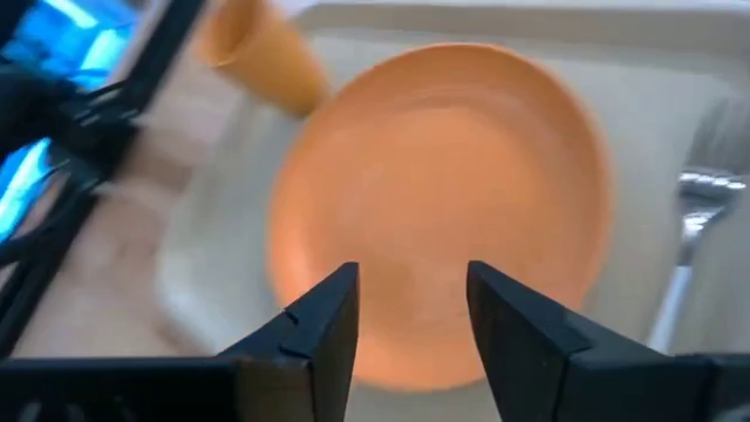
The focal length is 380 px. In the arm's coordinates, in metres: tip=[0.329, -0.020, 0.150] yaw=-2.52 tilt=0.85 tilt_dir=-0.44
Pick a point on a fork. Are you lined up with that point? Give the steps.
Fork: at (701, 192)
Where the gripper would land, going straight down: (521, 319)
Gap right in the picture ≈ 0.109 m
Gap up in the picture ≈ 0.067 m
Picture right, in the arm's axes = (cos(yaw), sin(yaw)) = (cos(-2.52), sin(-2.52)) = (-0.813, -0.582)
Picture up, in the arm's axes = (-sin(yaw), cos(yaw)) = (0.582, -0.813)
Move = gap right · picture right + gap up · picture up = 0.109 · (-0.813, -0.582) + 0.067 · (0.582, -0.813) = (-0.050, -0.118) m
Goal = tip + move = (0.329, -0.020) + (-0.050, -0.118) = (0.279, -0.138) m
Distance to move = √((-0.050)² + (-0.118)²) = 0.128 m
Lined up (within 0.02 m)? 0.128 ≥ 0.02, so no
